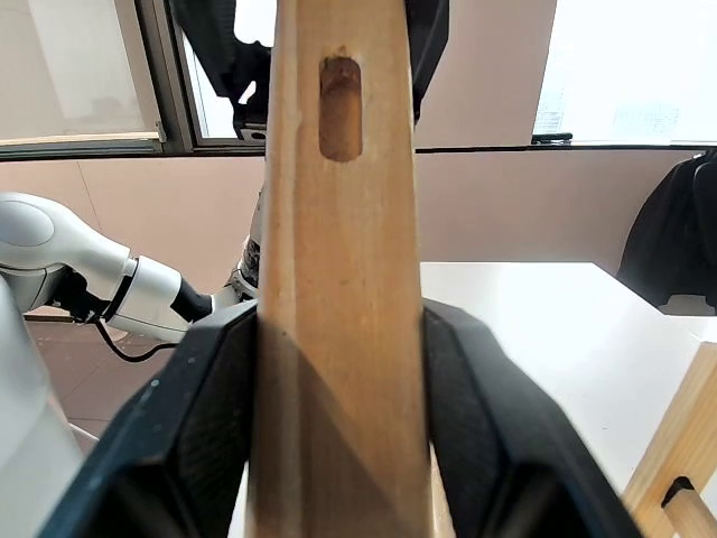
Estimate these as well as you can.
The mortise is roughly 1.2 centimetres across.
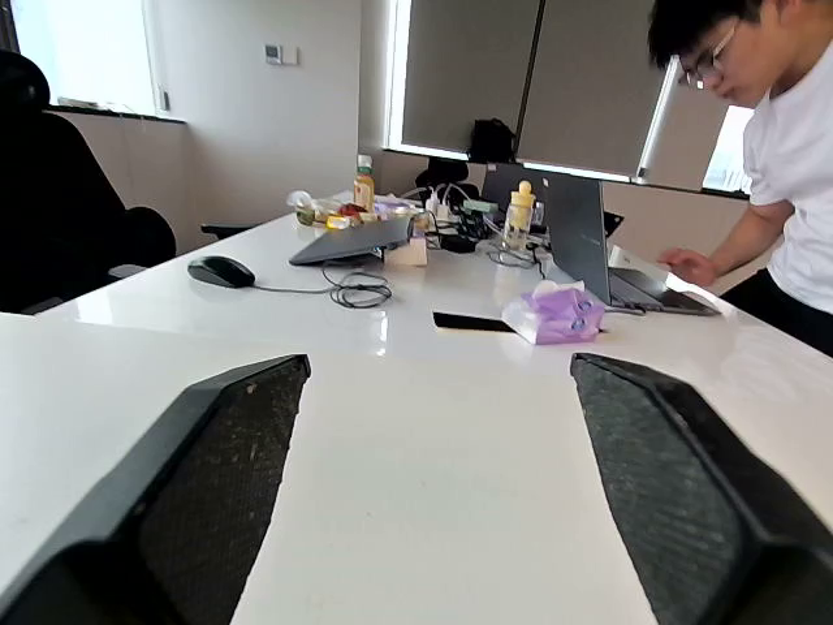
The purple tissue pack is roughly 9.4 centimetres across.
